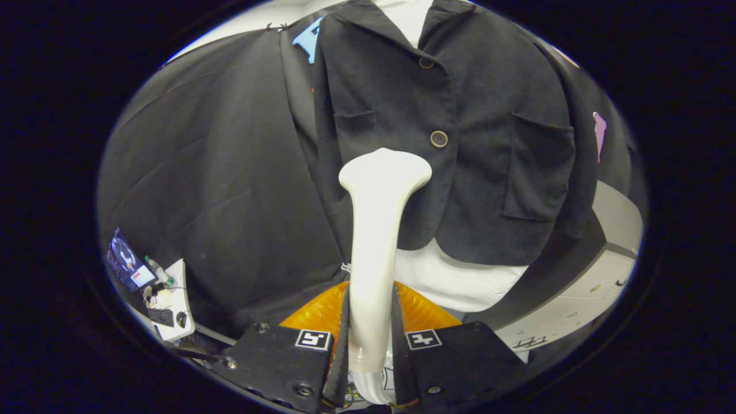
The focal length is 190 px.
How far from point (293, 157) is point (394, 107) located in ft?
2.489

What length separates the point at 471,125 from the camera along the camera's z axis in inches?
6.40

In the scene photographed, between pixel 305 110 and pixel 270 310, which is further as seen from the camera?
pixel 270 310

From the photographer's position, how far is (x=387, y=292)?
0.111 m

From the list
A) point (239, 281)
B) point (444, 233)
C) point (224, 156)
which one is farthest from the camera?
point (239, 281)

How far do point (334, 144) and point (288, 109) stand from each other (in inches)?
26.32

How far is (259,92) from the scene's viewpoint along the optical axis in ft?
1.773

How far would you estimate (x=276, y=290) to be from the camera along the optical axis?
104.3 centimetres

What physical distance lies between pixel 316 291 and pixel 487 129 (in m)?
1.518

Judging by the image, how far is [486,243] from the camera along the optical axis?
8.07 inches

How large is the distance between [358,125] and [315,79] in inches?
6.64

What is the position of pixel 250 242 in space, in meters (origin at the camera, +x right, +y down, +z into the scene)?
(-0.641, 0.197, 0.802)

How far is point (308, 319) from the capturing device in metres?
0.080

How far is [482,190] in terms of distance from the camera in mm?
188

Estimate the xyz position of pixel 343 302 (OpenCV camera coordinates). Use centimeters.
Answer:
(-1.9, 6.9, 10.6)

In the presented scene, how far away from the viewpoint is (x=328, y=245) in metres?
1.199

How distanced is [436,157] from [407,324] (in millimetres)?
196

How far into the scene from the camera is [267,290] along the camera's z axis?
3.285 feet

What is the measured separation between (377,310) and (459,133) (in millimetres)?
209

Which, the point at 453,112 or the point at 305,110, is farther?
the point at 305,110

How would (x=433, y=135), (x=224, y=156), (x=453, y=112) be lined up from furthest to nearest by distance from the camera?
(x=224, y=156)
(x=433, y=135)
(x=453, y=112)

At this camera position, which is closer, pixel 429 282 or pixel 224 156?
pixel 429 282

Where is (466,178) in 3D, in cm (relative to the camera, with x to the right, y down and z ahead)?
(11.0, -4.2, 19.6)
